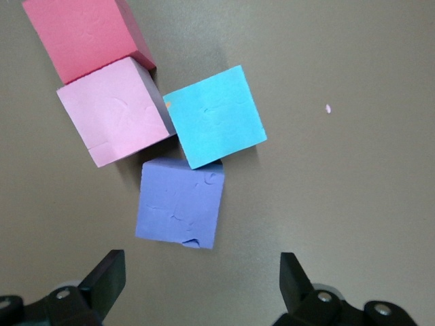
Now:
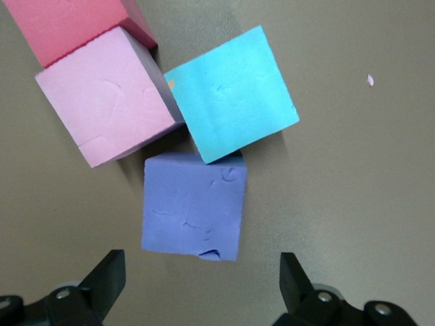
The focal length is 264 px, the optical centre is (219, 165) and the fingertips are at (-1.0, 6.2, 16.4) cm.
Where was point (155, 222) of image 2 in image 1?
[148, 214]
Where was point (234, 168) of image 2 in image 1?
[214, 173]
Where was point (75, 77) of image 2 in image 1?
[90, 94]
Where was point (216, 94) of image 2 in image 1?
[203, 115]
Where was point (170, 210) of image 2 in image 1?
[160, 205]
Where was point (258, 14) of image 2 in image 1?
[241, 49]
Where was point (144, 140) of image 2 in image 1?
[143, 147]
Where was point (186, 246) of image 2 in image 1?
[172, 235]
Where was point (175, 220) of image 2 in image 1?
[164, 213]
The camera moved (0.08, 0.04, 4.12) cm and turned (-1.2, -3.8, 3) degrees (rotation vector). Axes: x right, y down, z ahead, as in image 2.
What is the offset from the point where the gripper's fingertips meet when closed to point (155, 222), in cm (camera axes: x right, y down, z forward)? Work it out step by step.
Match in image 1: (148, 214)
Lens distortion: small
With the camera's turn undone = (148, 214) rotated by (1.2, 3.8, -3) degrees = (169, 211)
Shift in x = 169 - 155 = 14 px
Pixels from centre = 169 - 219 = -50 px
Depth = (focal length · move right - pixels from centre · move ahead) / shift = (264 · 0.08 - (-50) · 4.12) / 14 = (21.12 - (-206)) / 14 = 227.12 / 14 = 16.2 cm
Right of the camera = (x - centre x) · depth / focal length = (155 - 219) · 16.2 / 264 = -3.9 cm
Down from the camera = (y - centre y) · depth / focal length = (222 - 165) · 16.2 / 264 = 3.5 cm
Offset = (right, down, depth) - fingertips = (-3.9, 3.5, 16.2) - (-1.0, 6.2, 16.4) = (-2.9, -2.7, -0.2) cm
Would the fingertips close on that exact spot? no
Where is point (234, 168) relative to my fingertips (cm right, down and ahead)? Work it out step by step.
Match in image 1: (214, 173)
Lens distortion: small
With the camera's turn undone = (214, 173) rotated by (1.2, 3.8, -3) degrees = (232, 167)
Shift in x = 232 - 234 = -2 px, too small to triangulate
Estimated depth ≈ 16.1 cm
Right of the camera = (x - centre x) · depth / focal length = (234 - 219) · 16.1 / 264 = 0.9 cm
Down from the camera = (y - centre y) · depth / focal length = (168 - 165) · 16.1 / 264 = 0.2 cm
Offset = (right, down, depth) - fingertips = (0.9, 0.2, 16.1) - (-1.0, 6.2, 16.4) = (1.9, -6.0, -0.3) cm
Would the fingertips close on that exact spot? no
